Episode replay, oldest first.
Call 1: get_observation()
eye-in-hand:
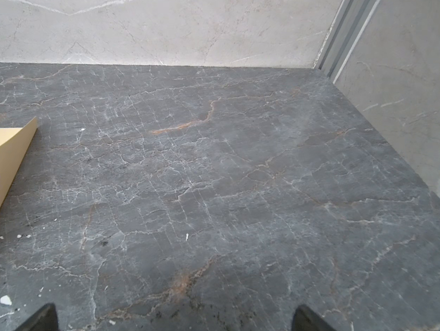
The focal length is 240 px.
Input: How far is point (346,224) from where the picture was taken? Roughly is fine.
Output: 0.24 meters.
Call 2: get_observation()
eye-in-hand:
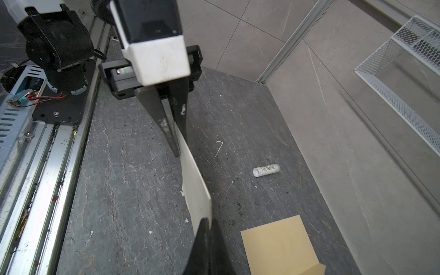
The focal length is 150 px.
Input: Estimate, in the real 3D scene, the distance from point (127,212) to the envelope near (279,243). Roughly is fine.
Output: 0.36 meters.
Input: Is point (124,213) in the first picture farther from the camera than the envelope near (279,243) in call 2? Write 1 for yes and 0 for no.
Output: 0
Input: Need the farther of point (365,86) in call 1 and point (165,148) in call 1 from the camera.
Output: Point (365,86) in call 1.
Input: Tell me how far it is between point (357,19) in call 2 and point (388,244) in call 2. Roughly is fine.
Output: 0.67 meters.
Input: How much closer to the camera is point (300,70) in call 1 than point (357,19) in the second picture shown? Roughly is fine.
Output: 0.09 meters.
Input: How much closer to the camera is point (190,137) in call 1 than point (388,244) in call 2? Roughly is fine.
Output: 0.15 meters.
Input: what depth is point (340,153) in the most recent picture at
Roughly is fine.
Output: 0.53 meters.
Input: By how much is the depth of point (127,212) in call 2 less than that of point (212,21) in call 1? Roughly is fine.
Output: 0.12 meters.
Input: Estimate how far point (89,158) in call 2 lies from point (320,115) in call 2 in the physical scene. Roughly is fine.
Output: 0.74 meters.
